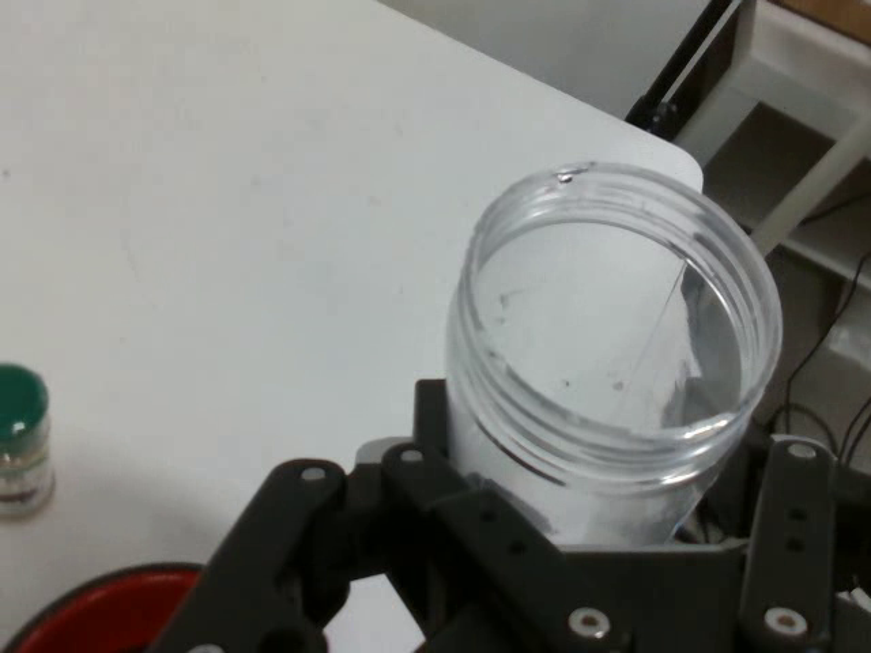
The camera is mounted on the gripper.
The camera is 0.460 m above the tabletop.
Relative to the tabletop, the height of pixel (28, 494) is 0.029 m.
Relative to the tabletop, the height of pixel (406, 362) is 0.000 m.
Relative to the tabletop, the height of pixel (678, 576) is 0.361 m.
